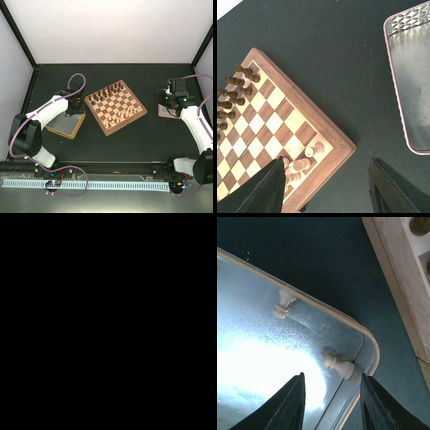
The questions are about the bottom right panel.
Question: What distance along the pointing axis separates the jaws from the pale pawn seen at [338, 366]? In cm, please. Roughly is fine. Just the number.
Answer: 5

